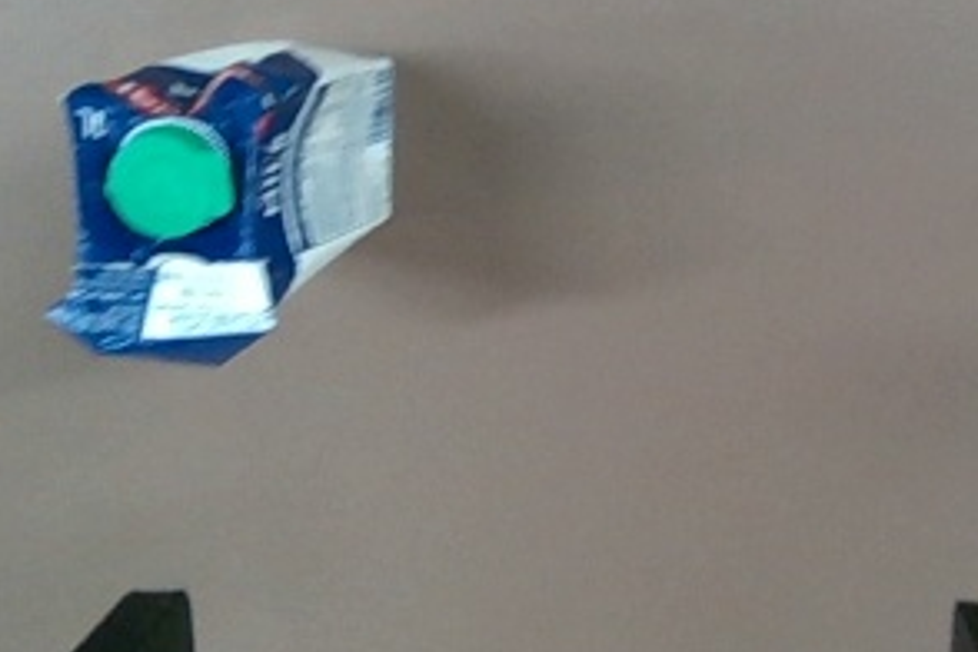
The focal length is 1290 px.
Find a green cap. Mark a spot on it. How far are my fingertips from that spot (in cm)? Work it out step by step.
Where the fingertips would meet: pixel (585, 633), depth ~ 16.4 cm
Green cap: pixel (171, 174), depth ~ 36.4 cm
Forward = object depth - fingertip depth = 36.4 - 16.4 = 20.0 cm
Right of the fingertips ~ -13.0 cm
Down from the fingertips ~ -5.7 cm
Straight-line distance = sqrt(forward**2 + right**2 + down**2) = sqrt(20.0**2 + (-13.0)**2 + (-5.7)**2) = 24.5 cm
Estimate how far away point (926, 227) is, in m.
0.570
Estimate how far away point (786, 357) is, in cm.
57.5
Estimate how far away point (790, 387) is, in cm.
57.7
